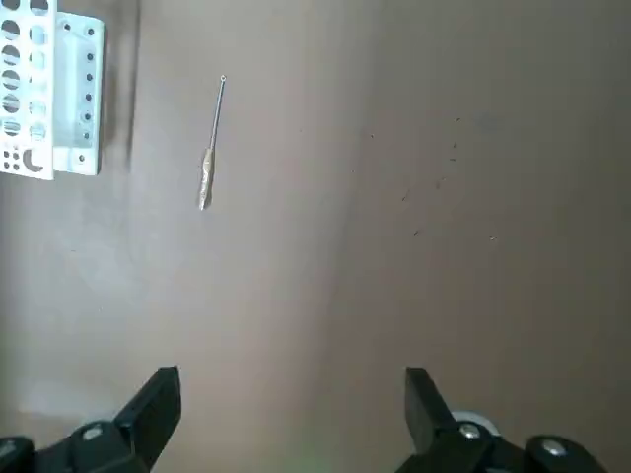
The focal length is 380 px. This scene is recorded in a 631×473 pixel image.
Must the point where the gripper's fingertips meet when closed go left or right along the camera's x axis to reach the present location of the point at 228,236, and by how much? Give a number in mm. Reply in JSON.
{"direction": "left", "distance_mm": 128}

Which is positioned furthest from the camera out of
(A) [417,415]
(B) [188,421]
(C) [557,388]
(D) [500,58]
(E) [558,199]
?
(B) [188,421]

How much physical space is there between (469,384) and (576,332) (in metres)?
0.183

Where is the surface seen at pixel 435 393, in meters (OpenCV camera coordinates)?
(0.042, 0.055, 0.134)

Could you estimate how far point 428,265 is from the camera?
0.583 meters

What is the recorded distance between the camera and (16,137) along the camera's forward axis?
1.580 feet

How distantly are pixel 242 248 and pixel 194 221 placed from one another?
0.276 feet

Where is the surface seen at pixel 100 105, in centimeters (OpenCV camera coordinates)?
(-31.8, -19.4, 55.6)

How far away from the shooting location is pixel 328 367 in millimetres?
627

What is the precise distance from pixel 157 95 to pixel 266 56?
16.9cm

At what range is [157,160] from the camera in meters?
0.572

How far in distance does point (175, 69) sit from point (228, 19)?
10.2cm

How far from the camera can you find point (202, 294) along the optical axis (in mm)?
613

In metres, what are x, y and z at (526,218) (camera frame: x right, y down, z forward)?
(0.310, -0.029, 0.559)

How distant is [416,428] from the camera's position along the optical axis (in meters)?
0.133

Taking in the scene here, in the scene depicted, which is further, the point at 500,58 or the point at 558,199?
the point at 558,199

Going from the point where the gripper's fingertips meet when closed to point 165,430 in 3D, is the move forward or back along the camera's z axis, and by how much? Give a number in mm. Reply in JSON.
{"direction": "back", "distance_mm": 31}

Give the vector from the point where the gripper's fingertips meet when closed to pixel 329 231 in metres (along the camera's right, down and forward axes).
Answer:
(0.028, -0.065, 0.424)

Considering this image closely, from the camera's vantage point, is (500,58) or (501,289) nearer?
(500,58)

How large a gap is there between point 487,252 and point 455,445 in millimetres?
532

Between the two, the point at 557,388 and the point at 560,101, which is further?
the point at 557,388

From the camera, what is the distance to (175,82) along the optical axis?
54.7 cm

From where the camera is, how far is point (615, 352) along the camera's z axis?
595mm

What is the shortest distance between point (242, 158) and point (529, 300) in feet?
1.604

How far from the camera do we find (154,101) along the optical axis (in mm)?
554

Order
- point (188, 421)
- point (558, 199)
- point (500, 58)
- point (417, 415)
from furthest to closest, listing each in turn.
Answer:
1. point (188, 421)
2. point (558, 199)
3. point (500, 58)
4. point (417, 415)

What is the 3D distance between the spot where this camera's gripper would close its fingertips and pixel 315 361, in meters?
0.493
